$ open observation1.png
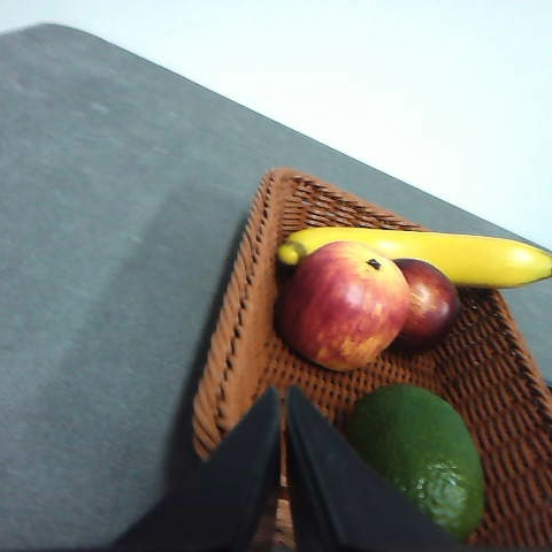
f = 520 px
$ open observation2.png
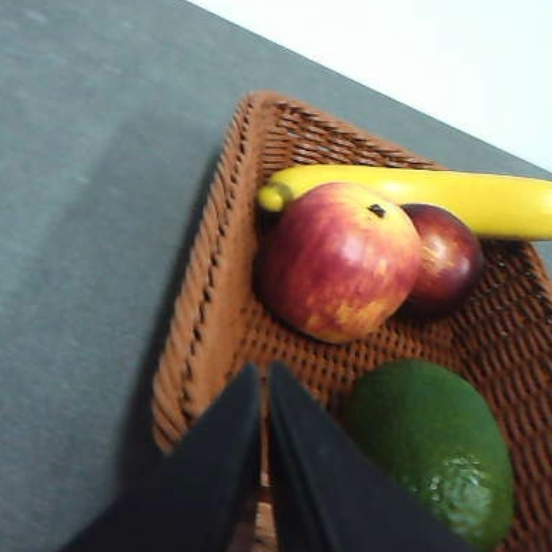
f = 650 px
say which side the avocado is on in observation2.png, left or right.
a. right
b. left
a
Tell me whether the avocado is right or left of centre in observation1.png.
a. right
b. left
a
